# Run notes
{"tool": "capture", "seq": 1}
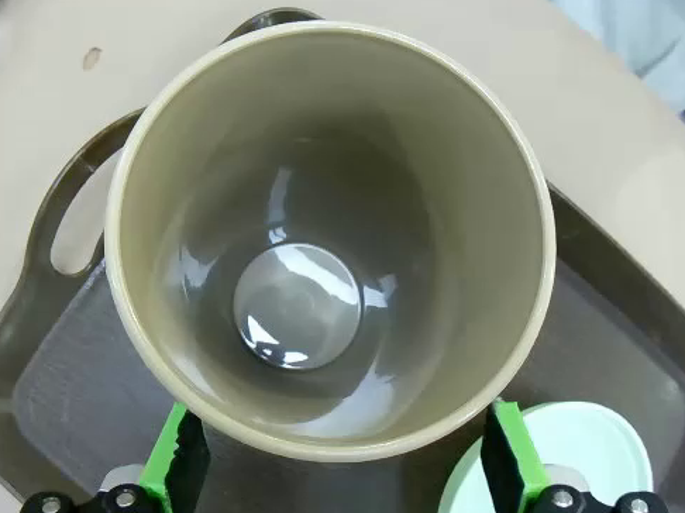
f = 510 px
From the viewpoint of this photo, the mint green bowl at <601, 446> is 21.2 centimeters away.
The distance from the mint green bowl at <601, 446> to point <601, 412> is 2.3 centimeters.
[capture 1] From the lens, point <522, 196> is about 10.8 centimeters away.
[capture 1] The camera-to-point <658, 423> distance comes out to 26.7 centimeters.
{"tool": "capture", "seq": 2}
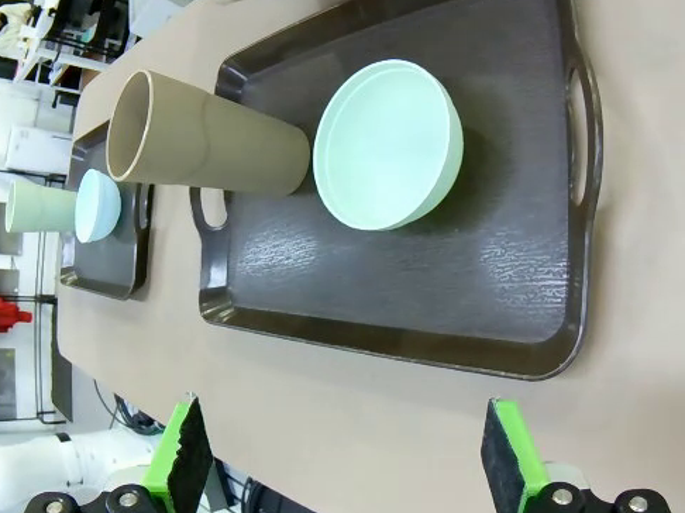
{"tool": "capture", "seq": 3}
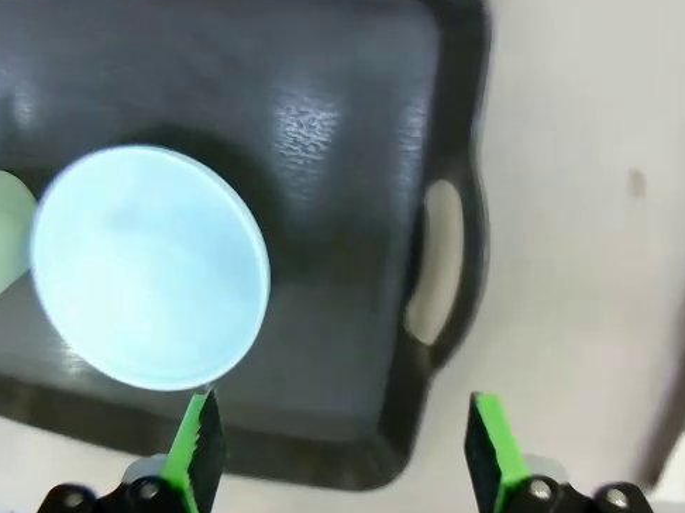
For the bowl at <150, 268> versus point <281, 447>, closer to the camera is the bowl at <150, 268>.
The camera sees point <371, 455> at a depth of 29.3 centimeters.
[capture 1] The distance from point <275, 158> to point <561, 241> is 19.3 centimeters.
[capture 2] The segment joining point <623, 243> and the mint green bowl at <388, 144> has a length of 18.4 centimeters.
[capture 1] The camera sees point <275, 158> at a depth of 14.1 centimeters.
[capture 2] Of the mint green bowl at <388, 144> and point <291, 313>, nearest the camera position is the mint green bowl at <388, 144>.
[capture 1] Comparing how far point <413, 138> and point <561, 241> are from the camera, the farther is point <561, 241>.
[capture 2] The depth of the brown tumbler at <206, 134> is 36.8 centimeters.
